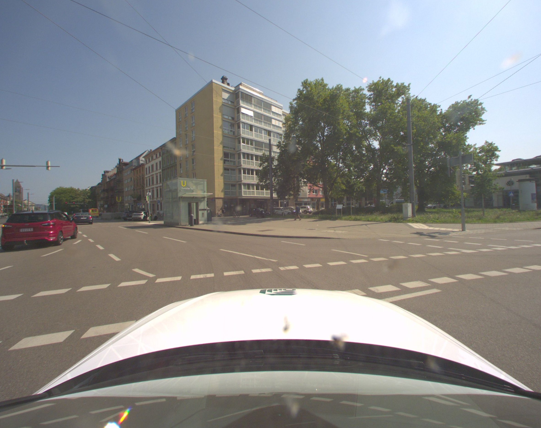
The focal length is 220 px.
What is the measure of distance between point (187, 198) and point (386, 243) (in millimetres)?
17034

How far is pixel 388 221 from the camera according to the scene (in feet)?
57.2

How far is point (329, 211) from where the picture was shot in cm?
3346

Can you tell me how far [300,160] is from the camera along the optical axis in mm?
34016

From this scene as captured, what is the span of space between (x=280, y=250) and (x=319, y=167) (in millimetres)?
29653

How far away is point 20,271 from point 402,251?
10432 mm

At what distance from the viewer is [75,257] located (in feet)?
23.6

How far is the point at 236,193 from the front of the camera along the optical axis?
131ft

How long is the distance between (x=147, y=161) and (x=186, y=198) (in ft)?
169

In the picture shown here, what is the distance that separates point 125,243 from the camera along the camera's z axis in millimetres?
9954

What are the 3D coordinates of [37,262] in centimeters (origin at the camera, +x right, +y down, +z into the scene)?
(-682, 139, 667)

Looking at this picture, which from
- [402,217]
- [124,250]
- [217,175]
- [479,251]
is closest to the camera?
[479,251]

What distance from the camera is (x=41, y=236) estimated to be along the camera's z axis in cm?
932

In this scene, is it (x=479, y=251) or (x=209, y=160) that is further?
(x=209, y=160)

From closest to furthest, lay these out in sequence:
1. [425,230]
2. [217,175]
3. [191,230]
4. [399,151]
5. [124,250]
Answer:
1. [124,250]
2. [425,230]
3. [191,230]
4. [399,151]
5. [217,175]

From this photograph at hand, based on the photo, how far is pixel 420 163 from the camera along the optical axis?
30.9m

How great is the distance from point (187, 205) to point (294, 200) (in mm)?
33932

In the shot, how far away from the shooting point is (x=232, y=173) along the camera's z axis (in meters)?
39.5

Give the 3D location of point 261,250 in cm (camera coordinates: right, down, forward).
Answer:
(-32, 123, 764)

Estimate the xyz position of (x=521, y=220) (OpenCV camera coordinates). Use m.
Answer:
(18.03, 0.46, 15.65)

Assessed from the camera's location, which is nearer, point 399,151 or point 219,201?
point 399,151

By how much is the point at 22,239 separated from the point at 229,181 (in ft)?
100.0

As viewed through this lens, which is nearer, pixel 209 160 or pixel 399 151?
pixel 399 151
